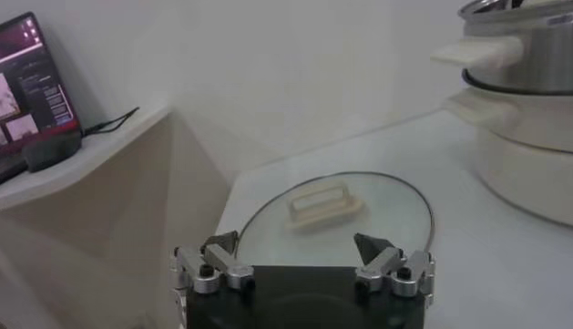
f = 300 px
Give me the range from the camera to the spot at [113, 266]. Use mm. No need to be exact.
approx. 856 millimetres
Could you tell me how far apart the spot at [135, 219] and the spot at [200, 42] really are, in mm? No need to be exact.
approx. 488 millimetres
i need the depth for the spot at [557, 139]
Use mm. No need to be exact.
approx. 264 millimetres
